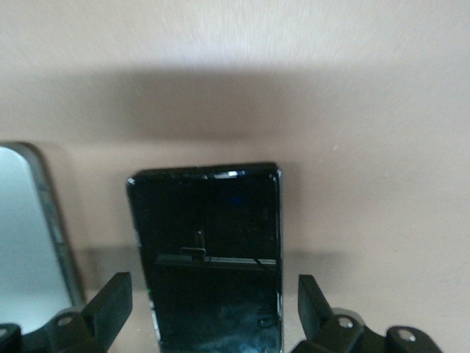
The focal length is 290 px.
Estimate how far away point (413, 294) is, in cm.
15.8
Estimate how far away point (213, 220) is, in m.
0.132
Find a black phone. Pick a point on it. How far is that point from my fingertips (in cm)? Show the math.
Where the fingertips would meet: at (218, 281), depth ≈ 16.4 cm
Black phone: at (206, 243), depth ≈ 13.6 cm
Ahead = object depth − fingertip depth = 13.6 − 16.4 = -2.8 cm
Right of the fingertips ≈ -0.4 cm
Down from the fingertips ≈ -2.9 cm
Total distance = √(ahead² + right² + down²) = √((-2.8)² + (-0.4)² + (-2.9)²) = 4.1 cm
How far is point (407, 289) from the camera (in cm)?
15.7
